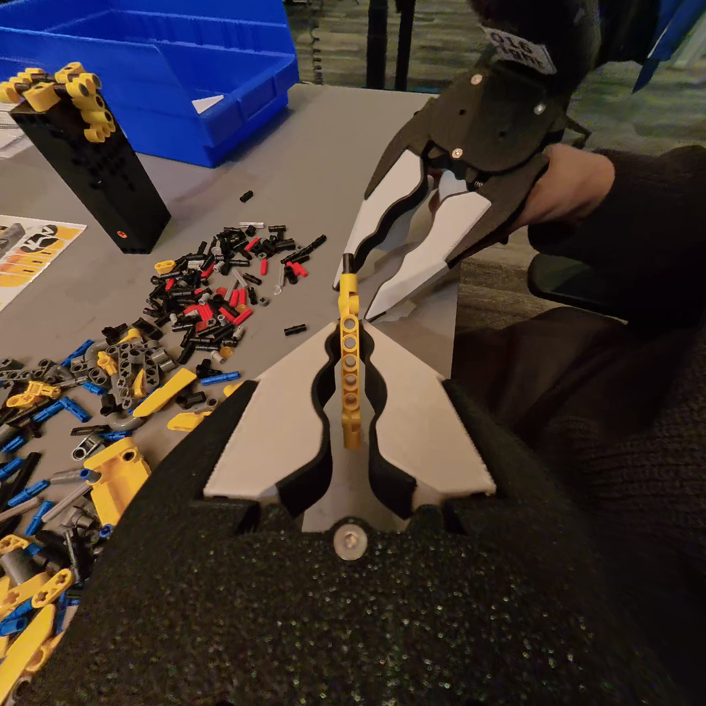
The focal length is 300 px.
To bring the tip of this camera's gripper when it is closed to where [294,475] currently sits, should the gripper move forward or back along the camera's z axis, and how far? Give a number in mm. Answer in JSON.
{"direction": "back", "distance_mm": 86}

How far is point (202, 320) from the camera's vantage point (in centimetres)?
22.3

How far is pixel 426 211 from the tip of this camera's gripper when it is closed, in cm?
20.2

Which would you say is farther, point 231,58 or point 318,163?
point 231,58

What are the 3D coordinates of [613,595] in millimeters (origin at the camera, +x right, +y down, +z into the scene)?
(122, 114, 139)

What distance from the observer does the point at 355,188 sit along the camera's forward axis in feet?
1.03

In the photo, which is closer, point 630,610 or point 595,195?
point 630,610

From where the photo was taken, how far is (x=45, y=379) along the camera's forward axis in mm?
192

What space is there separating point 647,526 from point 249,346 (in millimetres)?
238

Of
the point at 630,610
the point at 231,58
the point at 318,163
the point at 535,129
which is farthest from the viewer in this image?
the point at 231,58

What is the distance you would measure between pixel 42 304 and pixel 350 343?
0.27m

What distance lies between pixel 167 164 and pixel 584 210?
423mm

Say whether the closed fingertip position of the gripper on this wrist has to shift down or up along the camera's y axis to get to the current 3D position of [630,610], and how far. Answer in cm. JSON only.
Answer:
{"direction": "down", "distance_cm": 13.1}

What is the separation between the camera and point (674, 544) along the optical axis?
12.7 cm

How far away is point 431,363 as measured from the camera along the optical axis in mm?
202

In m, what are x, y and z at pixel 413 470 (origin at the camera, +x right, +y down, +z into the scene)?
(0.014, 0.027, 0.068)

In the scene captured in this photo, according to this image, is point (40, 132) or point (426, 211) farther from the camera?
point (426, 211)

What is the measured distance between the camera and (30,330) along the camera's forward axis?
0.22 meters

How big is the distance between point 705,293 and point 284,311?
34.4 cm

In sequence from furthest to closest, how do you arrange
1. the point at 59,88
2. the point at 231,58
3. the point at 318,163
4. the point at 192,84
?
1. the point at 192,84
2. the point at 231,58
3. the point at 318,163
4. the point at 59,88

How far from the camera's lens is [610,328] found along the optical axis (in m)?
0.31

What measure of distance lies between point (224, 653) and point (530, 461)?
0.07 meters

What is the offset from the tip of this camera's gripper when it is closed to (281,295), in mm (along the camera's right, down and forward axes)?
(-57, -32, 84)

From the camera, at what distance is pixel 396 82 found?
210.0 centimetres

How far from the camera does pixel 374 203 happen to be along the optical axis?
205 millimetres

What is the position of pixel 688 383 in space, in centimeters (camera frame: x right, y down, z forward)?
(16.6, 1.5, 14.7)

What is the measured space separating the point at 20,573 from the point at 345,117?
1.711ft
